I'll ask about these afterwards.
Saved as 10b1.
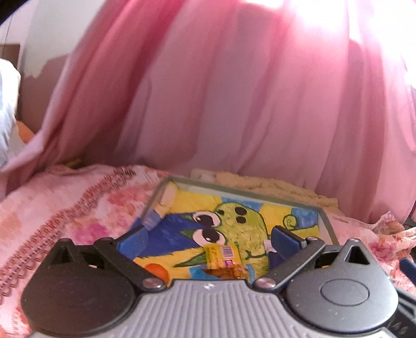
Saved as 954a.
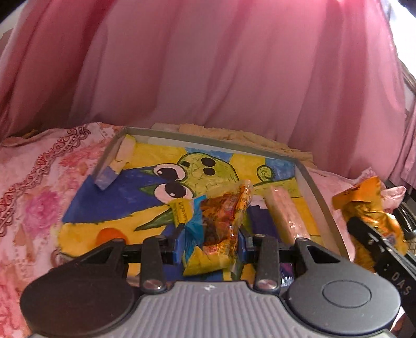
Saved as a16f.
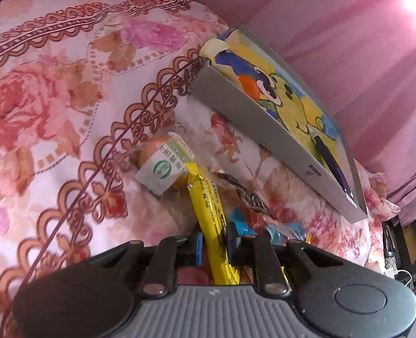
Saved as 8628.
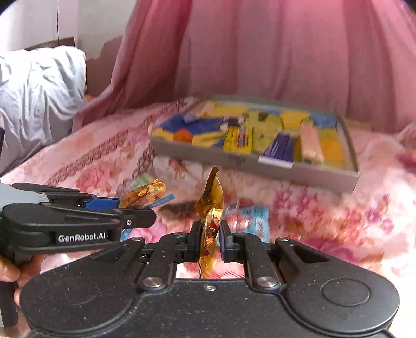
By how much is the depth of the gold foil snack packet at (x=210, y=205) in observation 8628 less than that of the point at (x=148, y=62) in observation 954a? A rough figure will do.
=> 10 inches
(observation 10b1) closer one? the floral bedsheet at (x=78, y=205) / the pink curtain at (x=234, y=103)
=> The floral bedsheet
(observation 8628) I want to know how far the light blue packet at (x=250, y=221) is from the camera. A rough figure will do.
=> 10 inches
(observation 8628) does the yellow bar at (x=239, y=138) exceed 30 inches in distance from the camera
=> No
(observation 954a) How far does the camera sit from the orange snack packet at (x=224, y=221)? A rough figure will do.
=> 5 inches
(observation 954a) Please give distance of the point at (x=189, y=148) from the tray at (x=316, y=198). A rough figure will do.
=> 10 inches
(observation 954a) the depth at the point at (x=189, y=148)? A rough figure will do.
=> 14 inches
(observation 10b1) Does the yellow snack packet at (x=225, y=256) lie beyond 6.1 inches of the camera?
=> Yes
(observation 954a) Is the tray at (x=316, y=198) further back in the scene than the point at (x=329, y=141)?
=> No
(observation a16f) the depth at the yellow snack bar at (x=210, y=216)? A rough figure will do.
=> 5 inches
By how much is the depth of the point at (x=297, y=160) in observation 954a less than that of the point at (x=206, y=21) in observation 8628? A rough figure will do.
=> 3 inches
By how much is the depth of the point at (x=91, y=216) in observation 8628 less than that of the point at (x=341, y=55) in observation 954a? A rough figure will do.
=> 11 inches
